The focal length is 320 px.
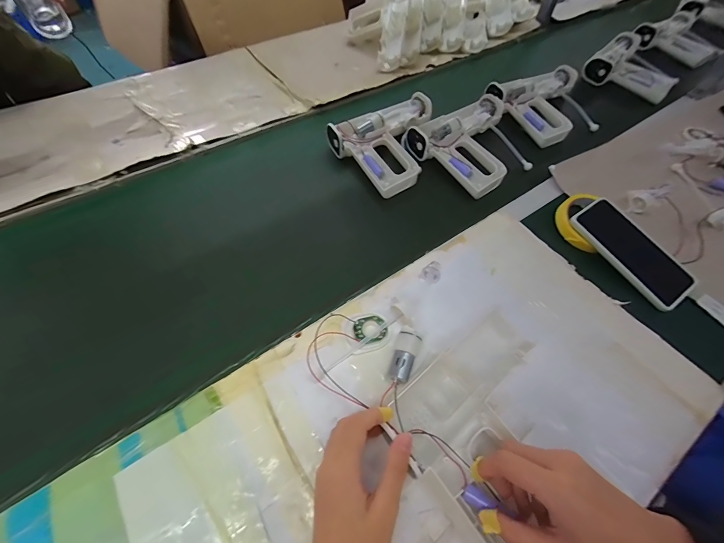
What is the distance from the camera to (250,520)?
28.8cm

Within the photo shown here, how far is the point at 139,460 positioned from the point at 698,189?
34.76 inches

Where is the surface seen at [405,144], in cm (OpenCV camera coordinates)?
(8.2, -24.1, 60.3)

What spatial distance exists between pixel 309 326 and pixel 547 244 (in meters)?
0.364

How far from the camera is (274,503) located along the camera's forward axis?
0.296m

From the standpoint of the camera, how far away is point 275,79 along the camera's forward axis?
75.1cm

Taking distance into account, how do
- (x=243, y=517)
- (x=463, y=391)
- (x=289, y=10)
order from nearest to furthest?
(x=243, y=517), (x=463, y=391), (x=289, y=10)

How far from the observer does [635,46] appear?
3.054 feet

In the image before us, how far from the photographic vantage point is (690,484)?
0.424 m

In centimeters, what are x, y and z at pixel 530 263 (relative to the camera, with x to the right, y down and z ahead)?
(24.2, -1.1, 45.6)

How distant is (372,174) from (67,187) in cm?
50.4

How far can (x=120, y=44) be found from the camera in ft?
3.586

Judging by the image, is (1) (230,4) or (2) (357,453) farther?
(1) (230,4)

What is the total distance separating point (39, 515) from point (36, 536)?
16 millimetres

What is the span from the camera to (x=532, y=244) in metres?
0.474

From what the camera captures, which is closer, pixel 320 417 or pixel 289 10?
pixel 320 417

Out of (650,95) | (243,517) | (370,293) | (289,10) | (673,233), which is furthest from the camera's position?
(289,10)

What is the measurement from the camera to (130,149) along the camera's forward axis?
587 millimetres

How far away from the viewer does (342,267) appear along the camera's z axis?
570 millimetres

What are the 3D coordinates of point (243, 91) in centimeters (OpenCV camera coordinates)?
(-27.2, -41.2, 72.8)

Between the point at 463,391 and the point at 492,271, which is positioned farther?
the point at 492,271

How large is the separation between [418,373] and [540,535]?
0.166m

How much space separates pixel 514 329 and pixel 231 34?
3.282 ft
